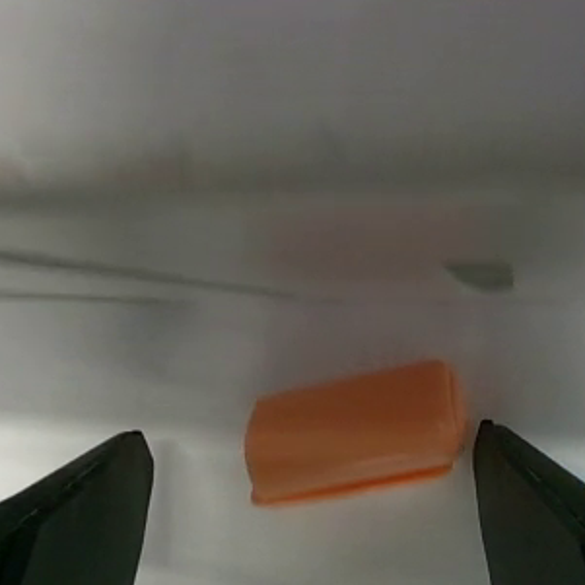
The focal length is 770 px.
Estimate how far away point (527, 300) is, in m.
0.148
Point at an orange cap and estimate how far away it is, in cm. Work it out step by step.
Location: (393, 426)
Endpoints: (246, 455), (465, 411)
Span in the image = sqrt((465 - 246)^2 + (455 - 411)^2) = 223 px
Physical span: about 4.2 cm
Distance = focal length * physical span / span in the image = 770 * 4.2 / 223 = 14.5 cm
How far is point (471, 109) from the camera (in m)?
0.149
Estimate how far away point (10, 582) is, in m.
0.088
